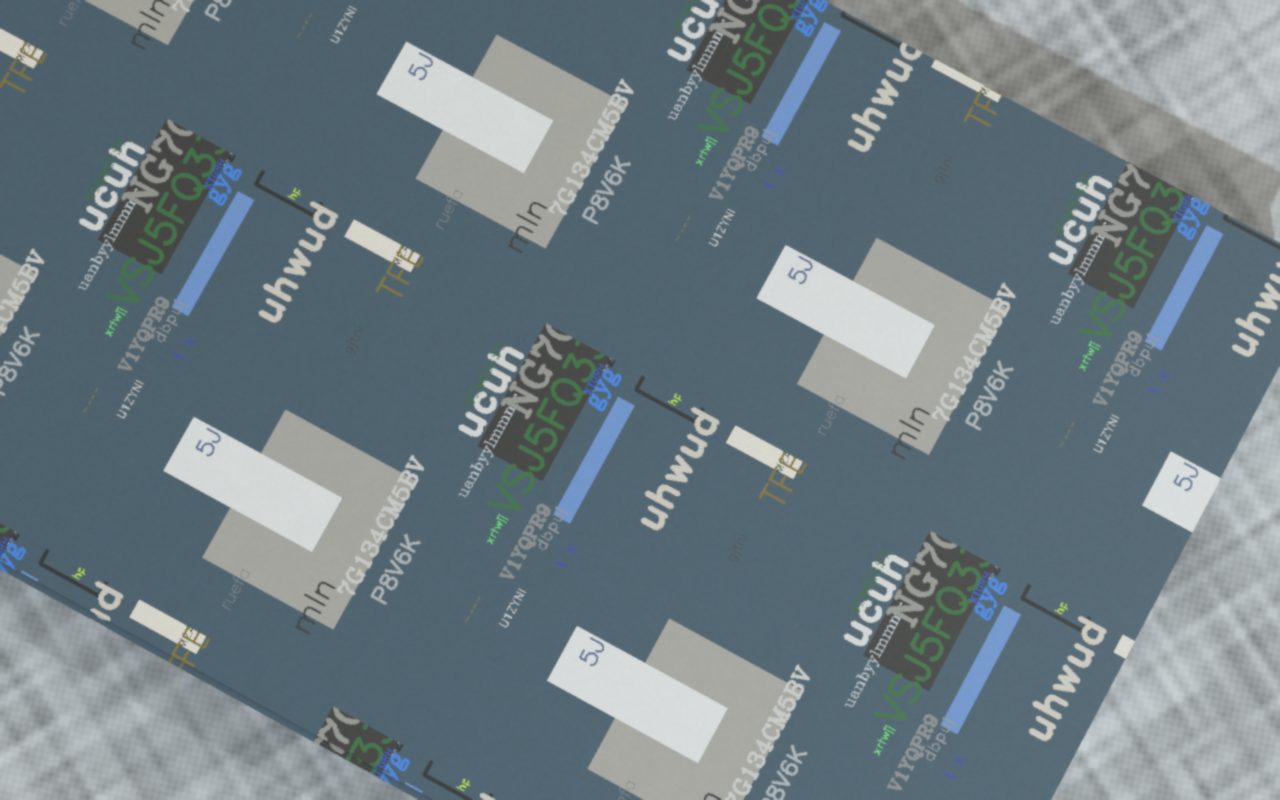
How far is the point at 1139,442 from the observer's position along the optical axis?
0.479 m

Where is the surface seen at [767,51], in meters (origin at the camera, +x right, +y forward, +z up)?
(0.017, 0.486, 0.047)

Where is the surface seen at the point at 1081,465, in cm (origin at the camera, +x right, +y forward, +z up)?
(5.9, 47.8, -0.9)

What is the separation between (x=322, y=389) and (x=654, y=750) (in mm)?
65

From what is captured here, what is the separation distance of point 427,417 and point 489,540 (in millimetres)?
18

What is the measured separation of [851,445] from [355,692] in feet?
0.241

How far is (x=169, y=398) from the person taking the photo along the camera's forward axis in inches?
18.88

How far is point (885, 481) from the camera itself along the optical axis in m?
0.478

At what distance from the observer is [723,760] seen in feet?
1.552

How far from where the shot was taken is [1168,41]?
1.669 feet

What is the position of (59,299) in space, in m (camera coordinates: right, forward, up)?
(-0.078, 0.481, 0.013)

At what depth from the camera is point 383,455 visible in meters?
0.478

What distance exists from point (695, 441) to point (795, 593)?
0.024m

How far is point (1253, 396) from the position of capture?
0.480 meters

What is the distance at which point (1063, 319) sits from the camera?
1.578ft

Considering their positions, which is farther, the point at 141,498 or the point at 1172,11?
the point at 1172,11

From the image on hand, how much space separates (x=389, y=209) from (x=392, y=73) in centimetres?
1.9

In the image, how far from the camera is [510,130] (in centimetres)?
48.4

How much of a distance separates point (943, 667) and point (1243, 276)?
66 millimetres
